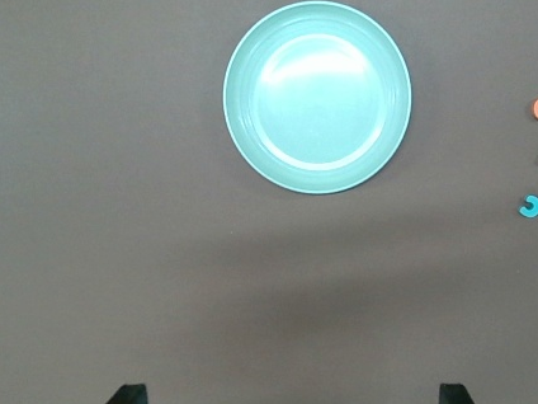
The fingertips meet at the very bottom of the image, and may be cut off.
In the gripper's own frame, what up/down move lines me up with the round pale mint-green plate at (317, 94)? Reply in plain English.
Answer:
The TCP, moving up or down in the gripper's own frame to center on the round pale mint-green plate at (317, 94), needs to go 15.3 centimeters up.
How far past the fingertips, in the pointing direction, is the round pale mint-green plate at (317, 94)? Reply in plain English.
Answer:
For the fingertips to be even with the round pale mint-green plate at (317, 94), the arm must advance 38.2 centimeters.
